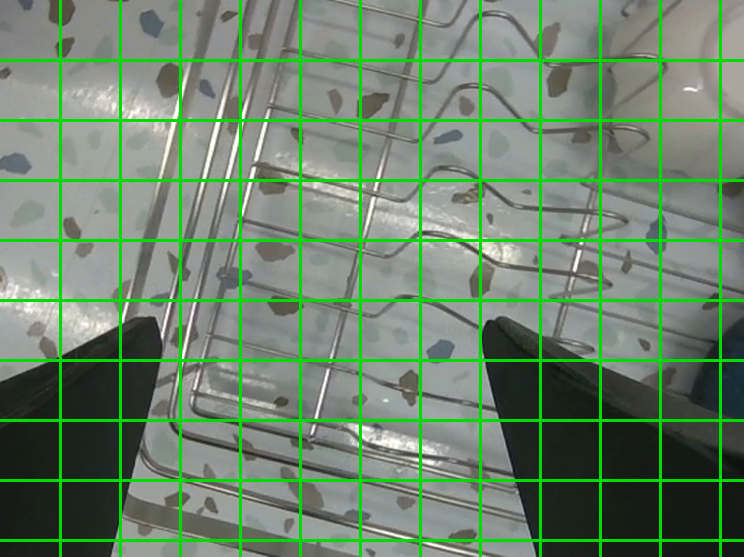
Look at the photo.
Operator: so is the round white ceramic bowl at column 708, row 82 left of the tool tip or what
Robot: No.
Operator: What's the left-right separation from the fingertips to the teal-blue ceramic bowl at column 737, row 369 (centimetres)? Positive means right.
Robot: 19.8
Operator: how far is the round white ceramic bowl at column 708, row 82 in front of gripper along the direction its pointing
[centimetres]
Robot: 13.5
